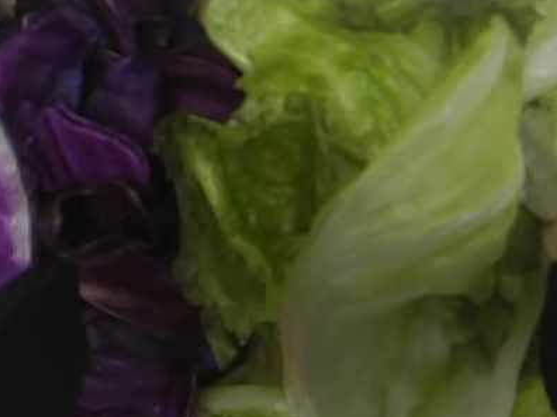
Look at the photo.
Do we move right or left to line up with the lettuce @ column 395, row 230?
Right, that's it.
